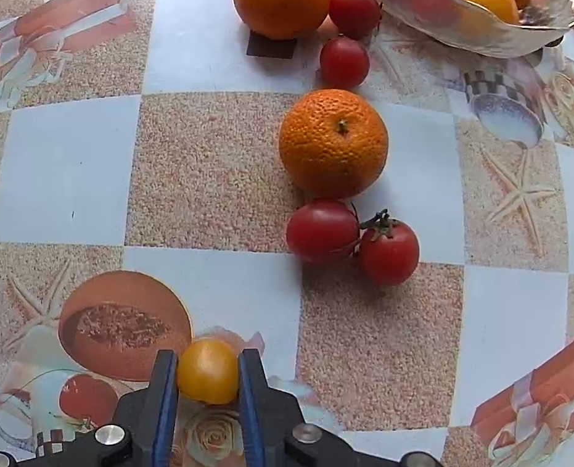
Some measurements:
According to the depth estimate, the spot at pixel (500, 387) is 133 mm from the camera.
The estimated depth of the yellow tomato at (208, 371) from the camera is 104 mm.
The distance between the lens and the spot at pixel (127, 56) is 143 mm.
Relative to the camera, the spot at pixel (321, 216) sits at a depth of 119 mm.
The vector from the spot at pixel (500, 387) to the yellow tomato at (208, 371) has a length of 121 mm.
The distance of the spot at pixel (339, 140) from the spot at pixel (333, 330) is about 65 mm.
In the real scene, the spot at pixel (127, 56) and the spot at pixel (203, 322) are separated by 117 mm, point to point.
